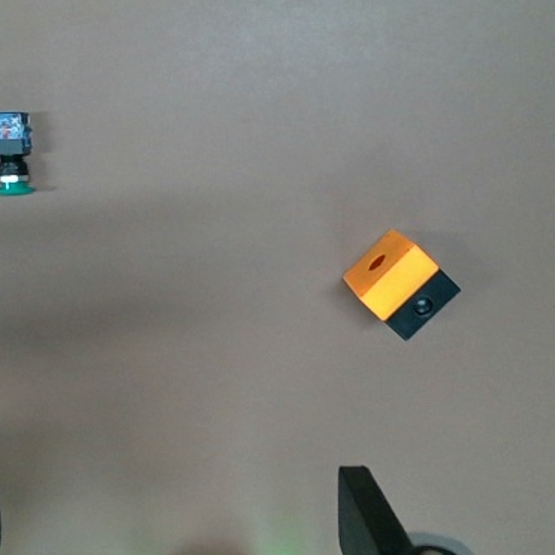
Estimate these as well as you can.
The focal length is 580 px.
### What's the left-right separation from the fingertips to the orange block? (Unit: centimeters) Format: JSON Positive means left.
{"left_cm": -18.6}

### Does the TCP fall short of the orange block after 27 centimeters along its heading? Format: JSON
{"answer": true}

